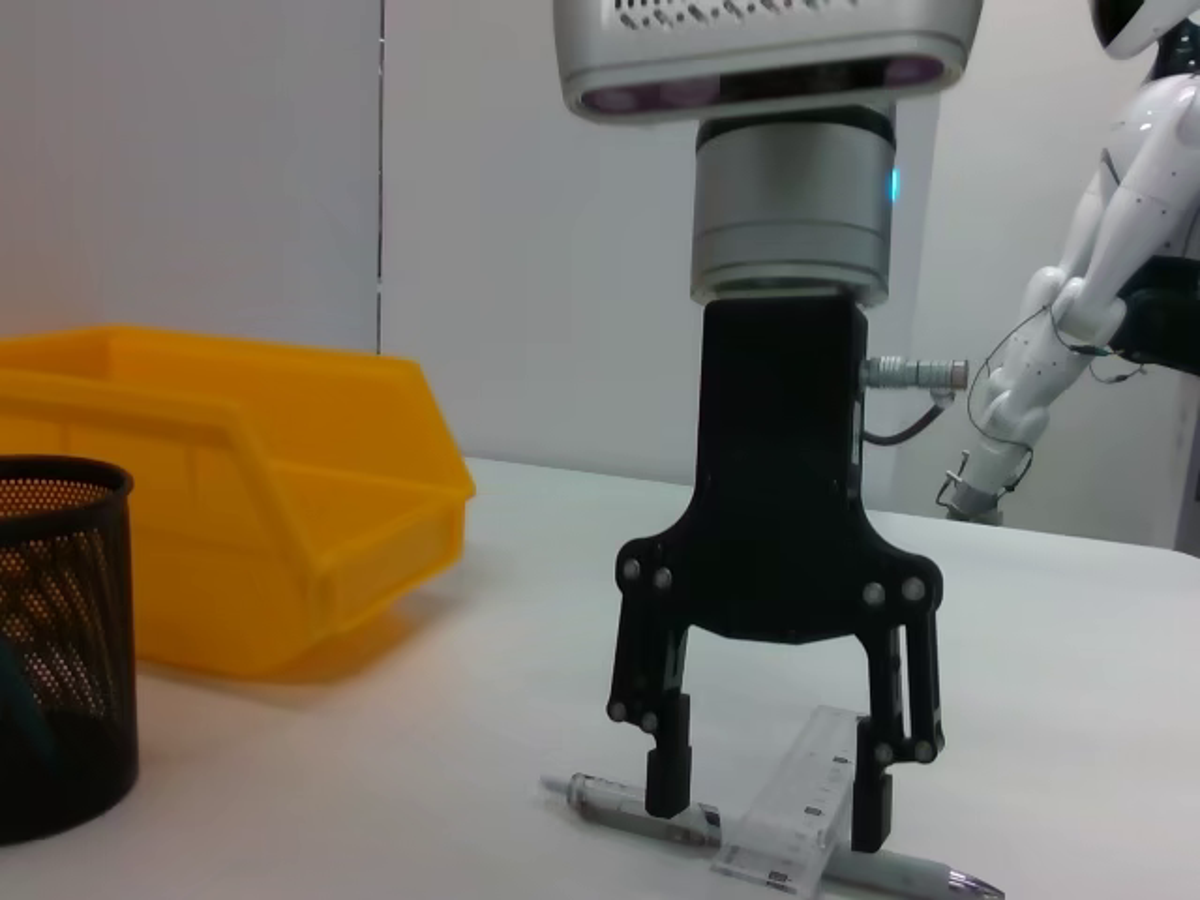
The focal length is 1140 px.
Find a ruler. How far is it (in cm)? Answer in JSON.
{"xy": [780, 844], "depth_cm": 35.9}
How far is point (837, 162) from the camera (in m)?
0.286
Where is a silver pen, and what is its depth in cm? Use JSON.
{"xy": [610, 805], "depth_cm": 38.2}
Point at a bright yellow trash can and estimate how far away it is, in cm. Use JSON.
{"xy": [272, 482], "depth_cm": 43.7}
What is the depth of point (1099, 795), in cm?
42.4
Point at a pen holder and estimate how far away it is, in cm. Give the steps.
Pixel: (68, 707)
Endpoints: (69, 460), (69, 827)
Size in the image = 827 - 460 = 367 px
Real size: about 12.3 cm
Distance = focal length * real size / size in the image = 1140 * 12.3 / 367 = 38.2 cm
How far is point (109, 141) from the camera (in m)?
0.602
